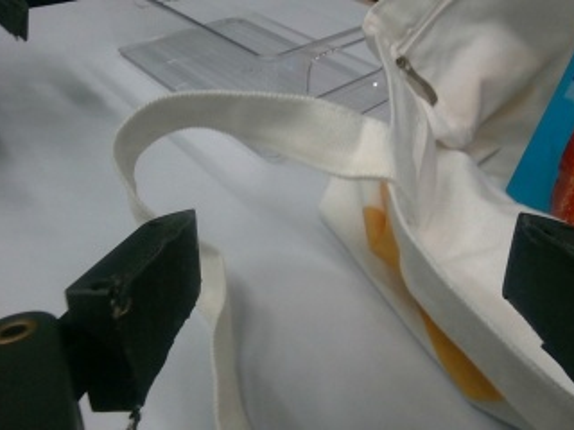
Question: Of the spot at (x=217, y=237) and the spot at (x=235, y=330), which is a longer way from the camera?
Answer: spot at (x=217, y=237)

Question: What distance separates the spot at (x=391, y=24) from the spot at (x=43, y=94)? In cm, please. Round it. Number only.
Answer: 31

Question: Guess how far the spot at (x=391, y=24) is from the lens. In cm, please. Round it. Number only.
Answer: 21

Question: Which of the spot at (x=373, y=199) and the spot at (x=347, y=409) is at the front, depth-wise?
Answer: spot at (x=347, y=409)

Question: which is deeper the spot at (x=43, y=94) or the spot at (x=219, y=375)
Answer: spot at (x=43, y=94)

